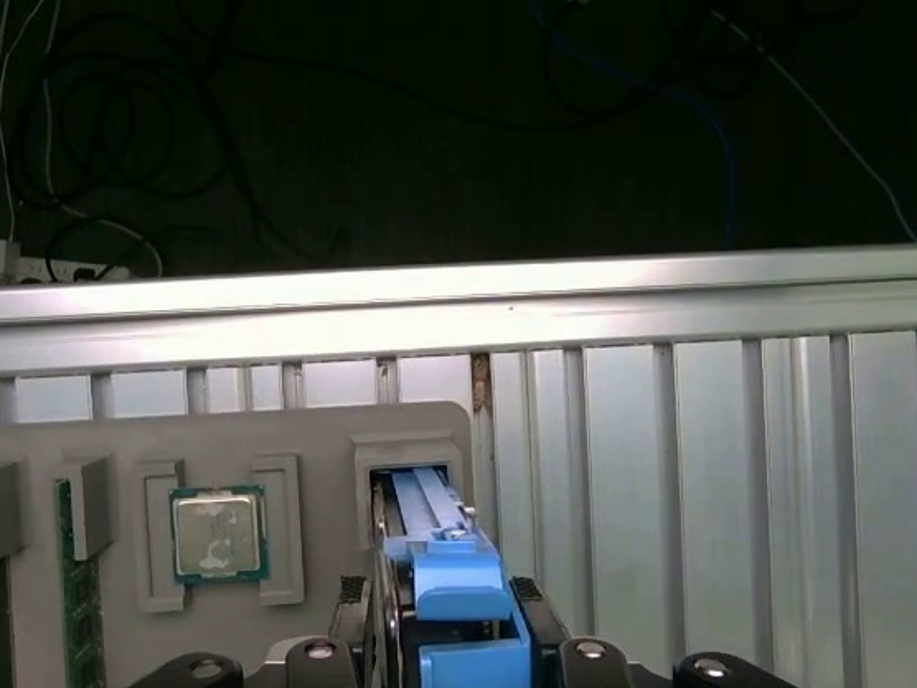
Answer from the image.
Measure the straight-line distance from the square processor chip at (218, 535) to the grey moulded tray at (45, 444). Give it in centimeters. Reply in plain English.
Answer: The distance separating the square processor chip and the grey moulded tray is roughly 8.1cm.
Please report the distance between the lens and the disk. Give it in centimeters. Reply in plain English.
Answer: Measured from the camera, the disk is 18.2cm away.
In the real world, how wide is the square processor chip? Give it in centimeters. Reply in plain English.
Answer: The physical width of the square processor chip comes out to 3.7cm.
